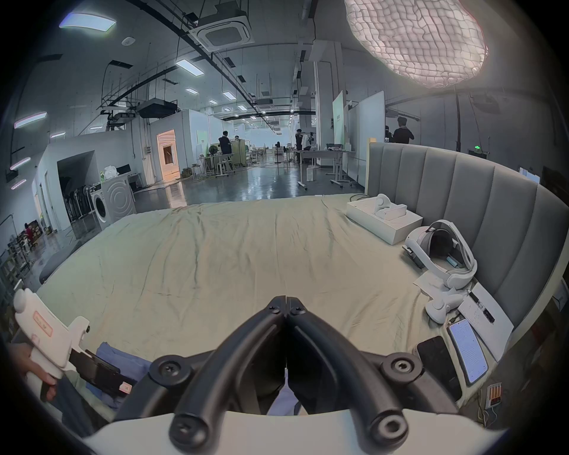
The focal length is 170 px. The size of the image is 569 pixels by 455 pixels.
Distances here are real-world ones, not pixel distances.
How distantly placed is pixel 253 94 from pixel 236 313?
835.3 centimetres

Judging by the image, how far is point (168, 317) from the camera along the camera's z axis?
11.52 inches

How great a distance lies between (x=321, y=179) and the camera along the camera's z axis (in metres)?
4.022

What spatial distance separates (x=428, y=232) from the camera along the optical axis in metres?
0.401

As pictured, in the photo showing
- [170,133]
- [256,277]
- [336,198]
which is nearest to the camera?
[256,277]

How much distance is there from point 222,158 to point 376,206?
20.554 feet

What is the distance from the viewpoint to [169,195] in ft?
12.738

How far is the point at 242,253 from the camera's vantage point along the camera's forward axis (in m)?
0.527

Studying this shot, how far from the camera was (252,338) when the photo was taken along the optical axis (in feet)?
0.206

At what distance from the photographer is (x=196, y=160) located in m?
6.021

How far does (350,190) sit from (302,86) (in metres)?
5.631

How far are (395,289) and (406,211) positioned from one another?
0.428 m

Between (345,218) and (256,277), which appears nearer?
(256,277)

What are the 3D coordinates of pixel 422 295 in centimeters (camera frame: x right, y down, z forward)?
(34.6, 16.9, 30.6)

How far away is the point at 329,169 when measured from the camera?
5209 millimetres

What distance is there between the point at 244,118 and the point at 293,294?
24.491ft

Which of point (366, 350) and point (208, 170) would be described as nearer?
point (366, 350)

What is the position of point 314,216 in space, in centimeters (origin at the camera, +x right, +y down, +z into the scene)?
(13.8, -5.4, 76.7)

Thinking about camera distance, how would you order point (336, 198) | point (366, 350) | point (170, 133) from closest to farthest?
1. point (366, 350)
2. point (336, 198)
3. point (170, 133)

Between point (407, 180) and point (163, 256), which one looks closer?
point (163, 256)

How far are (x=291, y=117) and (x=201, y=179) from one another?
428.3 centimetres

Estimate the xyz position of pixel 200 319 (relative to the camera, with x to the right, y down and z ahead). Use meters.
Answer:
(-0.183, 0.199, 0.304)

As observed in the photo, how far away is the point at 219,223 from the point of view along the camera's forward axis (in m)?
0.742
